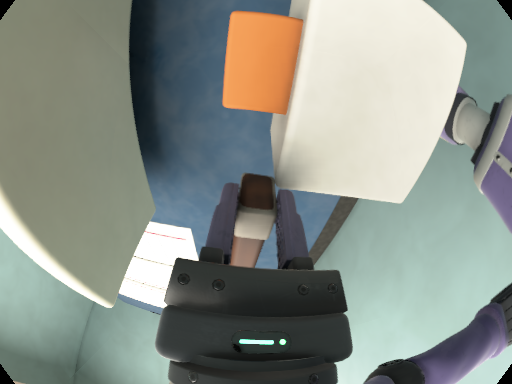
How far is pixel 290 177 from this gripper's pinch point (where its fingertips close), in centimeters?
2.8

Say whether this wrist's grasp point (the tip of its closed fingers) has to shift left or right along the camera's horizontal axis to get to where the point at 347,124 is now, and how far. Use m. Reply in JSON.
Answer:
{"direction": "right", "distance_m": 0.059}

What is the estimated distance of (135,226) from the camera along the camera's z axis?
246mm

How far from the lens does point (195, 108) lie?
0.274 meters

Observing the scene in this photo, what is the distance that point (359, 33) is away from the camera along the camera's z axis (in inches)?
2.62

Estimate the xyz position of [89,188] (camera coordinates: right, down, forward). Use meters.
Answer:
(-0.177, -0.004, 0.142)

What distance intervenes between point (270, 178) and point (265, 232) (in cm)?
4.1

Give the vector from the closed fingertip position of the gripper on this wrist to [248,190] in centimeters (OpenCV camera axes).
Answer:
(-0.6, -0.3, -0.7)

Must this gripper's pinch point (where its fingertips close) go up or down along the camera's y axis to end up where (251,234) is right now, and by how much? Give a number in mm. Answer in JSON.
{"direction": "down", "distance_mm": 27}

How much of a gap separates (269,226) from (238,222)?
0.021 m

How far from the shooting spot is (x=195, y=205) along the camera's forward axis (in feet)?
1.368

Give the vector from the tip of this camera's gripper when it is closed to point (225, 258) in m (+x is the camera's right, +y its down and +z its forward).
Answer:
(-0.016, 0.029, -0.047)

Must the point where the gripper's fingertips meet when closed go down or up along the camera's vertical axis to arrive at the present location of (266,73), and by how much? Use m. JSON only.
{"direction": "up", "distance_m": 0.077}

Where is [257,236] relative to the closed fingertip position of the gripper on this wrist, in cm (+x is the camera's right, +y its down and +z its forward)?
(0.0, 2.9, -0.2)

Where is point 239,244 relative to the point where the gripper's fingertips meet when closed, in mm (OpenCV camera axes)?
(-14, 38, 8)

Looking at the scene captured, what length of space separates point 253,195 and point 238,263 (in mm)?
74

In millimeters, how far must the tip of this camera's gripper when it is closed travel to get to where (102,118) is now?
189

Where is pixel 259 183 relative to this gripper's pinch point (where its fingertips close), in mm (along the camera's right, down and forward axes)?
(1, -8, 1)

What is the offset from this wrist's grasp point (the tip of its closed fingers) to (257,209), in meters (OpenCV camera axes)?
(0.000, 0.009, -0.016)

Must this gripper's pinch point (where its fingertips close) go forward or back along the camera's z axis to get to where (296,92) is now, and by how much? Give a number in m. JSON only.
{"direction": "back", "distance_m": 0.033}
